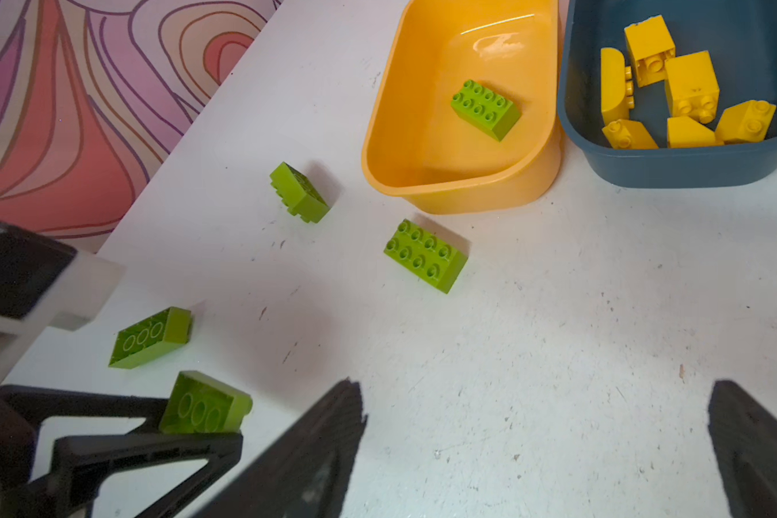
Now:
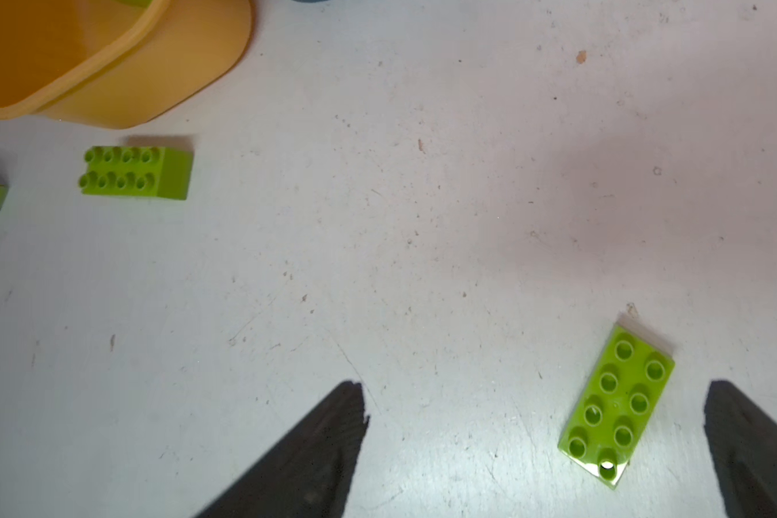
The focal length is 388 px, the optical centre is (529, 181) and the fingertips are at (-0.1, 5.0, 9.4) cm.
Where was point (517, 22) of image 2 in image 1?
out of view
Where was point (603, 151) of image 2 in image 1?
out of view
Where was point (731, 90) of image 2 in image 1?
out of view
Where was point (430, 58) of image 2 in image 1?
[714, 288]
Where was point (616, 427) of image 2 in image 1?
out of view
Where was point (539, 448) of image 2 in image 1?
out of view
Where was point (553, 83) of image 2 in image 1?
out of view
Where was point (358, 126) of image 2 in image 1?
[620, 315]
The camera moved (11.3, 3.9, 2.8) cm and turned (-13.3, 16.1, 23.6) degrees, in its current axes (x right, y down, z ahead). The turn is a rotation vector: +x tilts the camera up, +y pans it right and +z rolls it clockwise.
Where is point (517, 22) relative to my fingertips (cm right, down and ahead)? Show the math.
In image 1: out of view, so can't triangulate
Depth ≈ 24.1 cm
Right of the camera ≈ -0.7 cm
Down from the camera ≈ -9.3 cm
From the fingertips = (right, down, depth) - fingertips = (-0.7, -9.3, 24.1) - (-0.1, 5.0, 9.4) = (-0.6, -14.3, 14.7) cm
Between the fingers? no
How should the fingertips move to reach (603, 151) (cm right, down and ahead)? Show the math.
In image 1: out of view, so can't triangulate
Depth ≈ 21.8 cm
Right of the camera = (x - centre x) * depth / focal length = (603 - 529) * 21.8 / 388 = 4.2 cm
Down from the camera = (y - centre y) * depth / focal length = (151 - 181) * 21.8 / 388 = -1.7 cm
From the fingertips = (right, down, depth) - fingertips = (4.2, -1.7, 21.8) - (-0.1, 5.0, 9.4) = (4.3, -6.7, 12.4) cm
Between the fingers? no
